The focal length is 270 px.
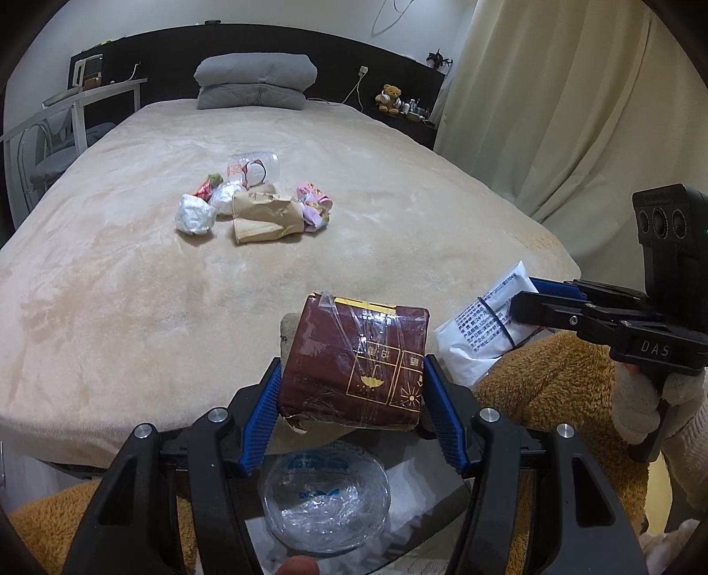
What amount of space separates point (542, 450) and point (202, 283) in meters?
0.301

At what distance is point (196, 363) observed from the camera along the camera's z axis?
0.212 metres

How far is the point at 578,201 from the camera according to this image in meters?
0.892

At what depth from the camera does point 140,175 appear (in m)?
0.379

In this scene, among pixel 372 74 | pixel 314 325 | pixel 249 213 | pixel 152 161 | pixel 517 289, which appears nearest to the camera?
pixel 314 325

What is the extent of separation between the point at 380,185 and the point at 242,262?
0.378m

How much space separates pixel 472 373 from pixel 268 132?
2.794ft

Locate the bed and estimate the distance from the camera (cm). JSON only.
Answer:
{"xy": [132, 288], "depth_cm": 21.3}

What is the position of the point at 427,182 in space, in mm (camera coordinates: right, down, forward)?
(188, -299, 665)

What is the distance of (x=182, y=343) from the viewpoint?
0.215m

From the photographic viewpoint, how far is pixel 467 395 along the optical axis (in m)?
0.088

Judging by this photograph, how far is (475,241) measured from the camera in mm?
486

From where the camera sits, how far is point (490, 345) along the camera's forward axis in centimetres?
15.5

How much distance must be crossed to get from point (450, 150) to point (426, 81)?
75.7 centimetres

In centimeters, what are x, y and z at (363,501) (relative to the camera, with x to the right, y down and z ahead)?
(1.6, 46.4, 49.1)

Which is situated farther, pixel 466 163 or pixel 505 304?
pixel 466 163

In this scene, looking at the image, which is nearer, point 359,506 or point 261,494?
point 261,494

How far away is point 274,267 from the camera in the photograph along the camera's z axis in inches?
11.70
